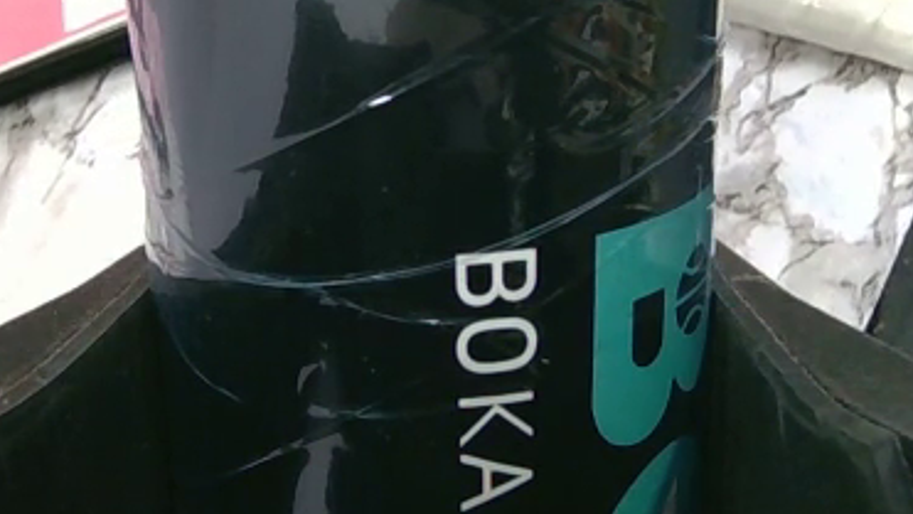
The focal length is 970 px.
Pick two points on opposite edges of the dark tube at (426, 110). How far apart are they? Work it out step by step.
Physical span: about 5.6 cm
Edges: (143, 110), (712, 110)
Apparent span = 712 - 143 = 569 px
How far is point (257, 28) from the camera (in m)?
0.082
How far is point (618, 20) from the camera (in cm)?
8.4
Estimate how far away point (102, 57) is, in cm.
35.3
